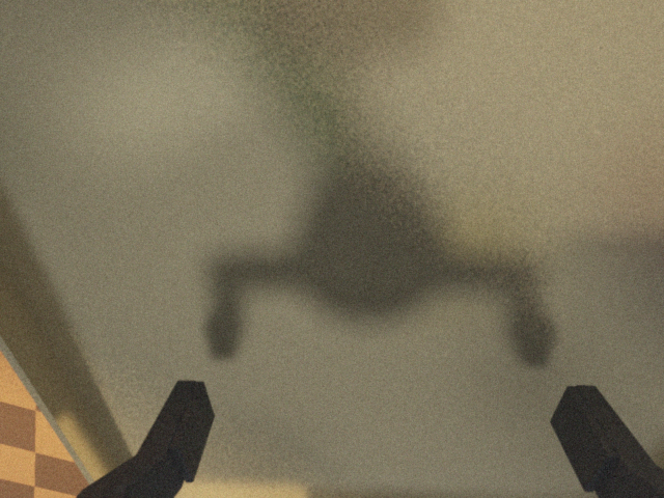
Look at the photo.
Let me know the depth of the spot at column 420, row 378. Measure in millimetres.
The camera is 120 millimetres from the spot at column 420, row 378.
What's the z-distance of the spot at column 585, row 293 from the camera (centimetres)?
10.0 centimetres, roughly.
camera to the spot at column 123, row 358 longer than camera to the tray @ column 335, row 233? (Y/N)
Y
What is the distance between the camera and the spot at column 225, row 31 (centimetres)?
The spot at column 225, row 31 sits about 7.1 centimetres away.
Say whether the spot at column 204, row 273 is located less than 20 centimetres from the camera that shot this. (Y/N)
Y
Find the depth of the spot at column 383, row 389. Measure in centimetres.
It's roughly 12.4 centimetres from the lens.
